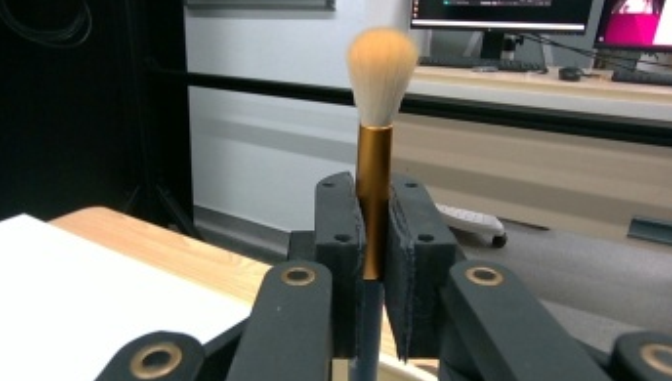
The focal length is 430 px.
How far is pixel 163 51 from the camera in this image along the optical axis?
1402 mm

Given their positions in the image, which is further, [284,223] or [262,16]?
[284,223]

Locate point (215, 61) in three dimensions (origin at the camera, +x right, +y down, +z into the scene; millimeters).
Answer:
(-456, -489, 1594)

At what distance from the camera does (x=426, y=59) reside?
60.44 inches

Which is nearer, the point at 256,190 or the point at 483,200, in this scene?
the point at 483,200

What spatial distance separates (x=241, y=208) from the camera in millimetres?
1807

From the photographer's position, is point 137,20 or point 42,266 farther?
point 137,20

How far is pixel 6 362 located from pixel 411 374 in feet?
1.058

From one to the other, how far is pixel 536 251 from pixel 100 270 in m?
1.703

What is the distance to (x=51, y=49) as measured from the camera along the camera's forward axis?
1303 millimetres

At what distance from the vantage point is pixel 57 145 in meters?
1.371

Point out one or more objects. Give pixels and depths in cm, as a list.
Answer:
- makeup brush (378, 135): 9.4 cm

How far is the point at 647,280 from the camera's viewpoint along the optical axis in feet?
5.146

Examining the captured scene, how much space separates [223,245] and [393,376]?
1598 mm

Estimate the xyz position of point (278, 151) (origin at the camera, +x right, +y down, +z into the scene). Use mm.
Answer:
(-222, -151, 1632)

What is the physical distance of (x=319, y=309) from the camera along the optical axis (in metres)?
0.064

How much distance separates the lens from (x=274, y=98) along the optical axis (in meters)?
1.585

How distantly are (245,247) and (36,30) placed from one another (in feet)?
3.283
